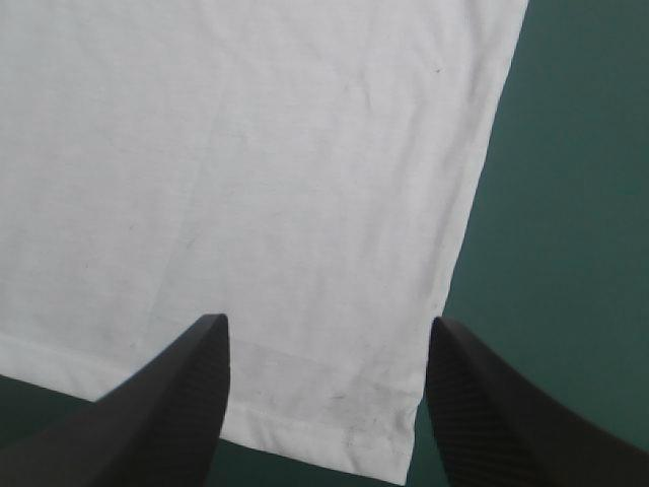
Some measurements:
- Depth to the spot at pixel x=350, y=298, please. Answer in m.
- 0.285 meters
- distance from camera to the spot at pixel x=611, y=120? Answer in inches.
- 11.4 inches
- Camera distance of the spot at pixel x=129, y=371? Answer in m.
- 0.275 meters
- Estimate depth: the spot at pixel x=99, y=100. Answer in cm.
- 27.7 centimeters
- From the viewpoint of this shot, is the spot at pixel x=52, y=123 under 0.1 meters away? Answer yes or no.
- No
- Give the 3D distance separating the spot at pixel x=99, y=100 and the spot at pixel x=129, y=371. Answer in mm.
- 149 millimeters
